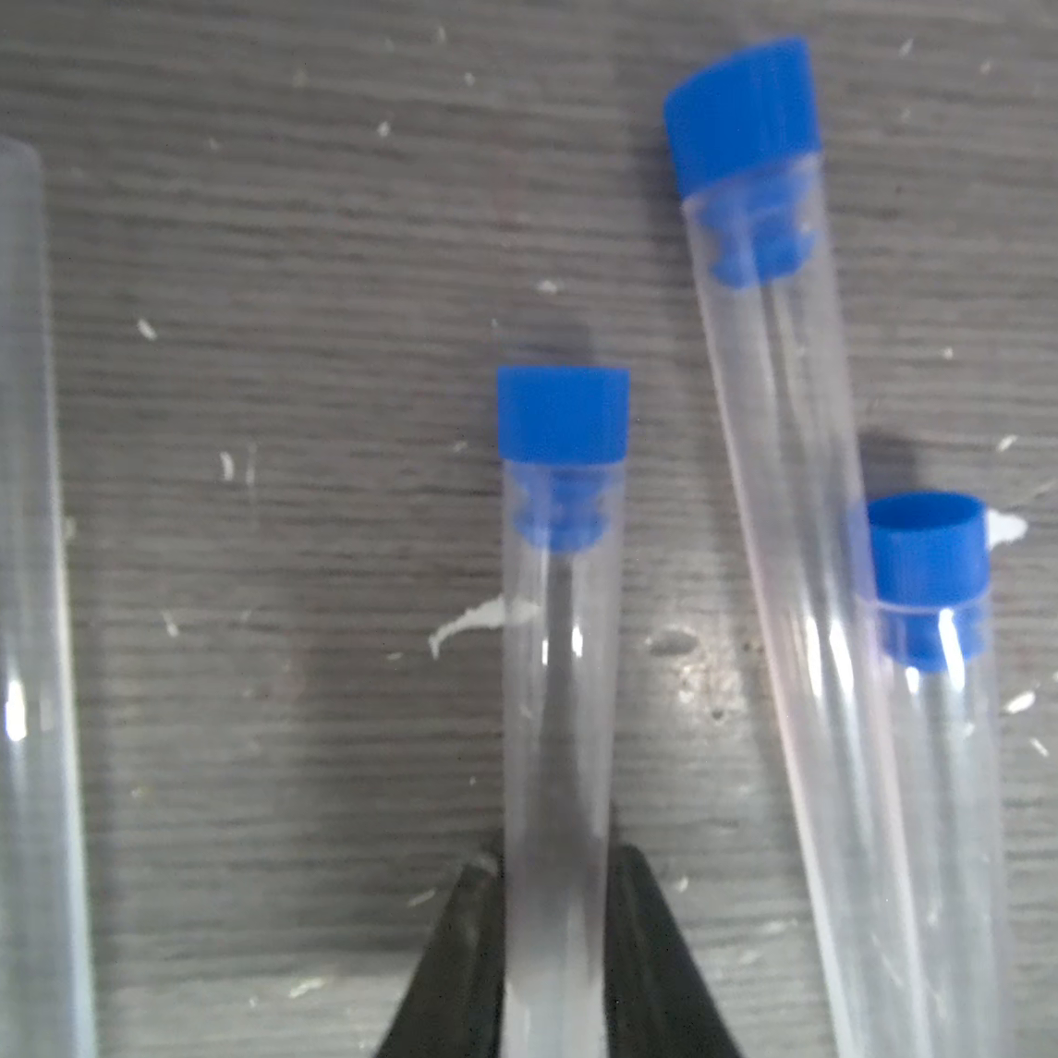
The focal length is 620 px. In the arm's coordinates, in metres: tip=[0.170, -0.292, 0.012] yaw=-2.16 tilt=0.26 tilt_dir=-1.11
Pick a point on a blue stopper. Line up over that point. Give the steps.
Blue stopper: pixel (930, 552)
Spot straight below the gripper: (535, 889)
Error right in the picture ≈ 0.050 m
Error up in the picture ≈ 0.051 m
Picture right, in the arm's axes = (cos(yaw), sin(yaw)) = (cos(-2.16), sin(-2.16)) = (-0.556, -0.831)
Picture up, in the arm's axes = (-sin(yaw), cos(yaw)) = (0.831, -0.556)
Move = error right × picture right + error up × picture up = 0.050 × (-0.556, -0.831) + 0.051 × (0.831, -0.556) = (0.015, -0.070) m
New position = tip + move = (0.170, -0.292) + (0.015, -0.070) = (0.185, -0.362) m
Distance to move = √(0.015² + (-0.070)²) = 0.072 m
Lined up before the move (within 0.02 m)? 0.072 ≥ 0.02, so no
